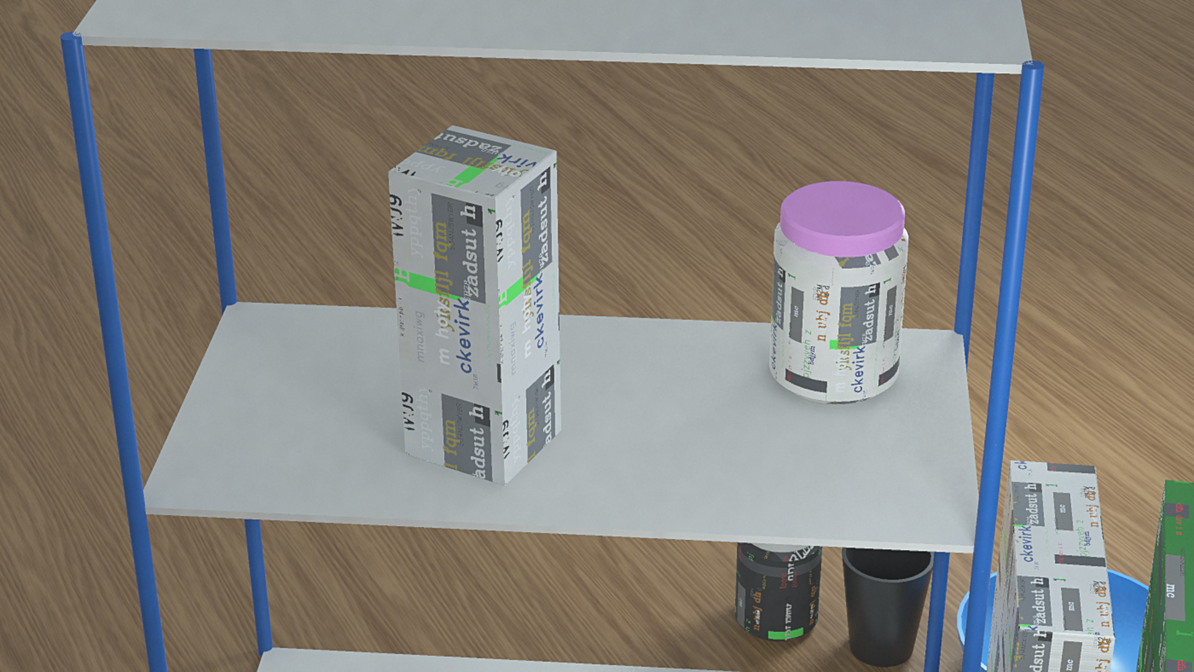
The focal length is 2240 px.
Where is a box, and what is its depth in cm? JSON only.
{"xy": [478, 301], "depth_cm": 131.4}
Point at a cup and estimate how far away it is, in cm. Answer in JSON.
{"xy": [884, 601], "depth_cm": 166.9}
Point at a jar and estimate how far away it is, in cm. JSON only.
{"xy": [838, 292], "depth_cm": 140.1}
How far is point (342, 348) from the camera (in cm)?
151.4
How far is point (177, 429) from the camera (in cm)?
143.0
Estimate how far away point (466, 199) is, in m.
1.28
